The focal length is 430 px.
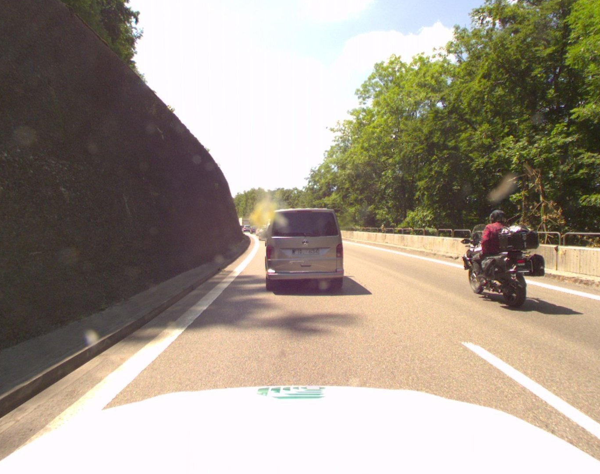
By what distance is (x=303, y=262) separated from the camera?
9465mm

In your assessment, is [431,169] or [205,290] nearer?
[205,290]

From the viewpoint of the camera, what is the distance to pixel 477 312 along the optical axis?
7.52 m

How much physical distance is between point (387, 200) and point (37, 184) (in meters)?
39.3

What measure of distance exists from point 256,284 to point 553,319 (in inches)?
270

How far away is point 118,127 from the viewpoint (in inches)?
430

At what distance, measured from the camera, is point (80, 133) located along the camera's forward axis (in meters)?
8.44

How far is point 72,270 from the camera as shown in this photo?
667 centimetres

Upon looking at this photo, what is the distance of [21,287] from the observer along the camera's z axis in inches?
210

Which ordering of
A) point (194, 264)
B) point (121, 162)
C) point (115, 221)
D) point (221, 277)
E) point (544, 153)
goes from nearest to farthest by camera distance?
point (115, 221) → point (121, 162) → point (221, 277) → point (194, 264) → point (544, 153)

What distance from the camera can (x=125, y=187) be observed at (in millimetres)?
10116

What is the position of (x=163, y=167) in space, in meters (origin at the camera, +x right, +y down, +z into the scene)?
(-4.71, -2.36, 14.40)

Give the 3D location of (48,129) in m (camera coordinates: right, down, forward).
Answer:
(-4.41, -1.86, 7.23)

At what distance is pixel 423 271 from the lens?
14.2 m

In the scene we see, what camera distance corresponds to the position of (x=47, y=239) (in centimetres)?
620

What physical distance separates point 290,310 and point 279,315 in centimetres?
46

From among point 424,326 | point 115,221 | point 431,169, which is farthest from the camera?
point 431,169

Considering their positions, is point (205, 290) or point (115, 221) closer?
point (115, 221)

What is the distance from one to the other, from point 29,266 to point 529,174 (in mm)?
21231

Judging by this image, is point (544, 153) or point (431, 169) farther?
point (431, 169)

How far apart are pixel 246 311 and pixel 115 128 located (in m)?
6.19

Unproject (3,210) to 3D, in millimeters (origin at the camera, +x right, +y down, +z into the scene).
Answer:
(-3902, -349, 5442)

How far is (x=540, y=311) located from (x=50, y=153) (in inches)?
349
